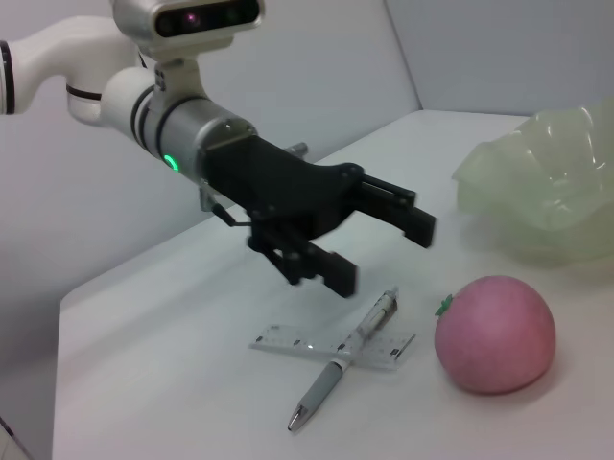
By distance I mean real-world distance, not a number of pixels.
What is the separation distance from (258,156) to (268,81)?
1.685ft

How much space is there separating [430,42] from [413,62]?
0.215ft

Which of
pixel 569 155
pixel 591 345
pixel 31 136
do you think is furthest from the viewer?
pixel 31 136

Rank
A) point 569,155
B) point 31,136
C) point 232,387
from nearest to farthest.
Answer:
point 232,387 → point 569,155 → point 31,136

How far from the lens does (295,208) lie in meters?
0.343

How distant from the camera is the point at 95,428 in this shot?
45.9cm

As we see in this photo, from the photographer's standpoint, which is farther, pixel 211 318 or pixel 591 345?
pixel 211 318

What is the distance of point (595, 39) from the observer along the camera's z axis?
1.857 ft

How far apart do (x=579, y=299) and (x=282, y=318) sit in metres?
0.235

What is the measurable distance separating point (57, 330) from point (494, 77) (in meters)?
0.674

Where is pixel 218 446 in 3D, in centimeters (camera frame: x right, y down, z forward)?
(-6.2, 14.1, 38.3)

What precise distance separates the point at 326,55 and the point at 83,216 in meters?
0.417

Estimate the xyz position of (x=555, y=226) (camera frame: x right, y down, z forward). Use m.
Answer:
(0.189, -0.004, 0.457)

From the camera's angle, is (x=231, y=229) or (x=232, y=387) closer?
(x=232, y=387)

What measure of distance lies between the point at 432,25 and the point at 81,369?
23.69 inches

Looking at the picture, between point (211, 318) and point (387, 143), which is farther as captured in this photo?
point (387, 143)

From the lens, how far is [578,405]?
0.988 feet

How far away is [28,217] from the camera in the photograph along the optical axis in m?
0.772

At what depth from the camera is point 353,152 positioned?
852 mm

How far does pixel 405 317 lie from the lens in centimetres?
43.0

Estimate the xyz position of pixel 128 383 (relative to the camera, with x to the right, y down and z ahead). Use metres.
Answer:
(-0.159, 0.131, 0.503)

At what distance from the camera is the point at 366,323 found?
424 millimetres

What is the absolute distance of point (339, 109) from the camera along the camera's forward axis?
89.5cm
